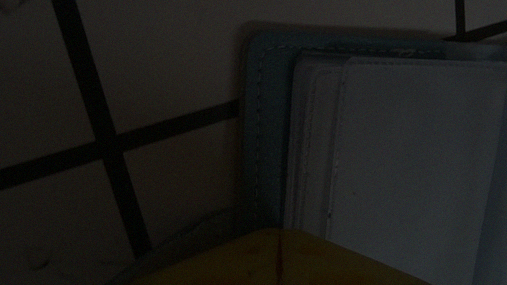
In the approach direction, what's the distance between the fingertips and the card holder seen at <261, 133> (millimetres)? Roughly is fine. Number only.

7

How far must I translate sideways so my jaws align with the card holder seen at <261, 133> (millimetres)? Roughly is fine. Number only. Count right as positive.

-4

